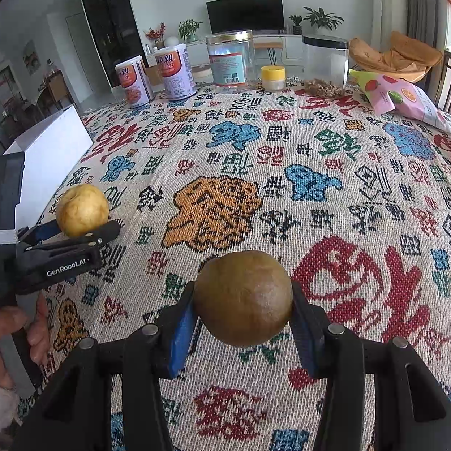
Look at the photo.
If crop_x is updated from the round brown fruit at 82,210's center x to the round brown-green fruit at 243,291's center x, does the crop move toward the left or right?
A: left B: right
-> B
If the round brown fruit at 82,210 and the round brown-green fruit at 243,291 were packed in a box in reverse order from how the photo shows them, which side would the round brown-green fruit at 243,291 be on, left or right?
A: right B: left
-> B
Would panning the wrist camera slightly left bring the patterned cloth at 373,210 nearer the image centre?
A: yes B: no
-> B
